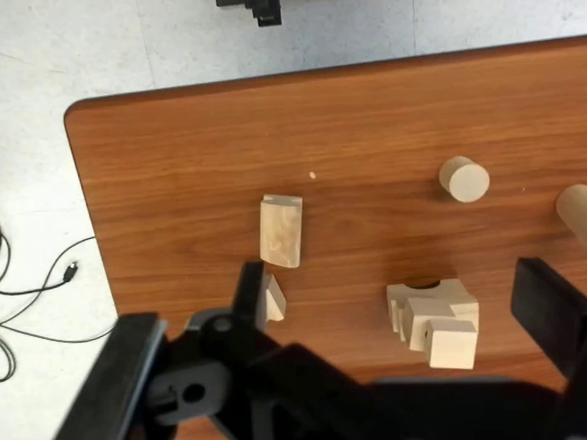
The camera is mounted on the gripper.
Pushing the square block seen at 452,335 leftward: does that bring it nearer the image centre?
Yes.
If this photo were turned upside down, which would then appear lower in it: the wooden cylinder seen at 462,175 or the square block seen at 452,335?
The wooden cylinder.
Which half of the photo would you search to find the wooden cylinder seen at 462,175, left or right?
Right.
